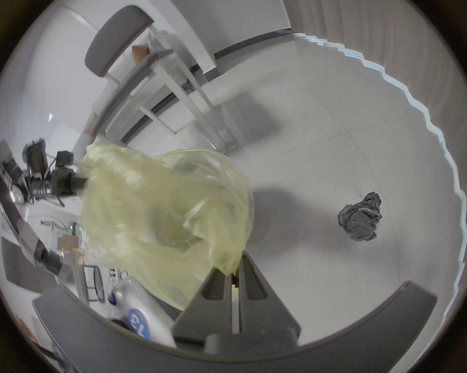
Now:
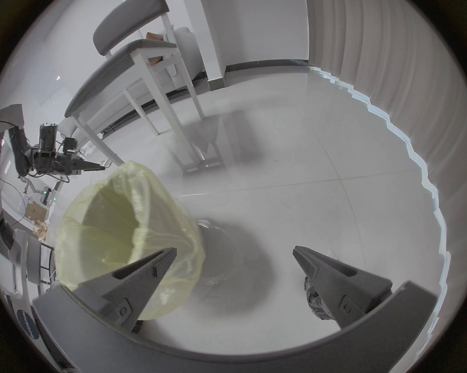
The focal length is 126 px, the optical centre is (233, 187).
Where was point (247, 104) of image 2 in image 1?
[249, 85]
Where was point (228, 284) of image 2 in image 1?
[277, 235]
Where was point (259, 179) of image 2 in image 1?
[281, 146]
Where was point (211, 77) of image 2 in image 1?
[206, 69]
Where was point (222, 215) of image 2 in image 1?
[258, 181]
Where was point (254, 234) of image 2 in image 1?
[289, 190]
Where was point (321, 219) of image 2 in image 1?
[339, 167]
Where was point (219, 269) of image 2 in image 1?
[267, 225]
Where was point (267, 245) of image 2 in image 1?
[301, 196]
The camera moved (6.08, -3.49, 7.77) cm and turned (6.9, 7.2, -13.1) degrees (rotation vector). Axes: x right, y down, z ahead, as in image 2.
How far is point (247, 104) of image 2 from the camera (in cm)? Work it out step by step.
Match in image 1: (249, 85)
Lens distortion: too large to triangulate
Depth by eye ≈ 68.9 cm
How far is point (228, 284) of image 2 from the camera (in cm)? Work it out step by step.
Match in image 1: (277, 235)
Lens distortion: too large to triangulate
Depth by eye ≈ 26.8 cm
